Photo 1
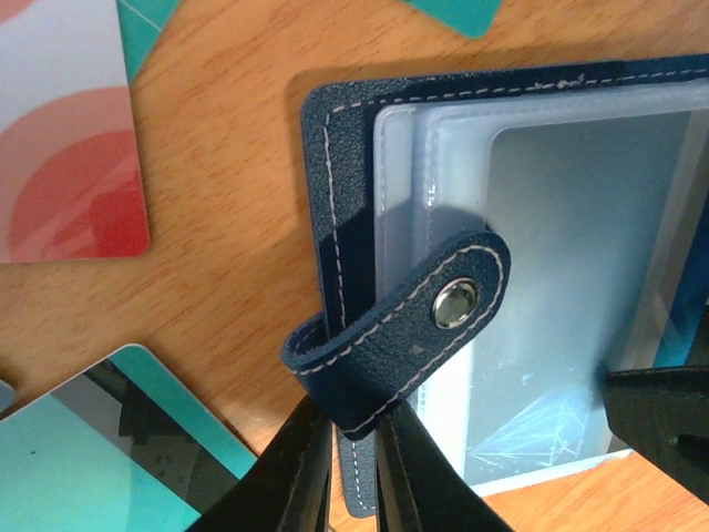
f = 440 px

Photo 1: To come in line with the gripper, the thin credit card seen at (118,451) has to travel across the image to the right.
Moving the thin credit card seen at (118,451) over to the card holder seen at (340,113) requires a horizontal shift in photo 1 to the right.
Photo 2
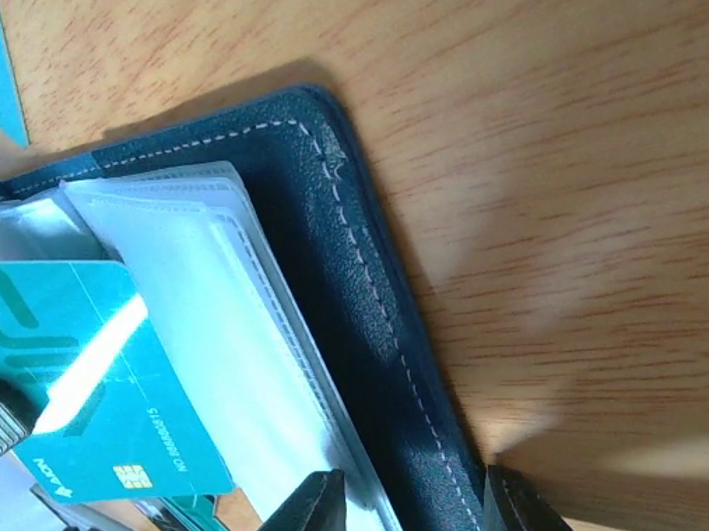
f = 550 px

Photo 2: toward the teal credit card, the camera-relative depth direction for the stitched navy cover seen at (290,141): farther
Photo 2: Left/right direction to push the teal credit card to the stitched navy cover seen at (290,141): right.
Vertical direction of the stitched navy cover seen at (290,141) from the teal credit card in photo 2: up
